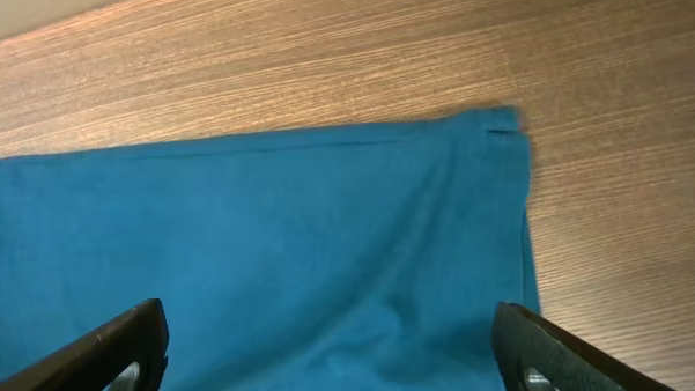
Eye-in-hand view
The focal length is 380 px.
Input: How far should you strafe to line up with the blue cloth at 324,244 (meters)? Use a full sentence.
Output: The horizontal offset in the image from the tool tip to the blue cloth at 324,244 is 0.011 meters to the left.
Input: How much more forward travel do the fingers need to be level with the blue cloth at 324,244 (meters)? Use a full sentence.
Output: The remaining forward travel before the fingers are even with the blue cloth at 324,244 is 0.164 meters.
